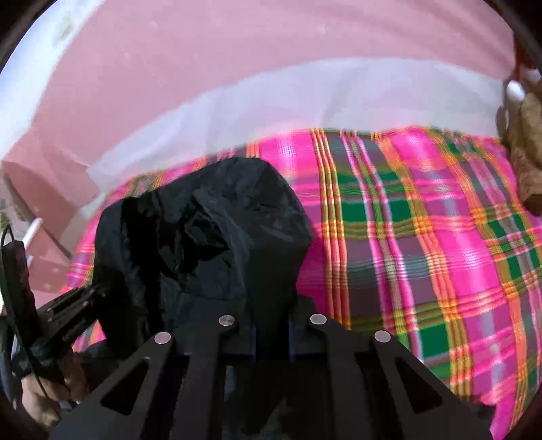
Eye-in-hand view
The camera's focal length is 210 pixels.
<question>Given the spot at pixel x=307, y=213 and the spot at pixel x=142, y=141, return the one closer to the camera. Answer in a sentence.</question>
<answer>The closer one is the spot at pixel x=307, y=213.</answer>
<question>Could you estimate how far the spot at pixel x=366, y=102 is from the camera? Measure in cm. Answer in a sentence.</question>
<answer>It's about 33 cm away.</answer>
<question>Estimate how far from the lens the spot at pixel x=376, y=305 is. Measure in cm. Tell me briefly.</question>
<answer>Depth: 19 cm.</answer>
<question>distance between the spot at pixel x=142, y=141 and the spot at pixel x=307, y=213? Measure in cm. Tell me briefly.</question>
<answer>Around 50 cm, point to point.</answer>
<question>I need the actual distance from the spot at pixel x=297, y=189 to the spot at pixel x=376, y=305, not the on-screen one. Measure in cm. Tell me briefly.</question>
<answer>About 21 cm apart.</answer>
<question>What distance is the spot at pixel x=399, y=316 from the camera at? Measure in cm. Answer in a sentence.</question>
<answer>Its depth is about 17 cm.</answer>
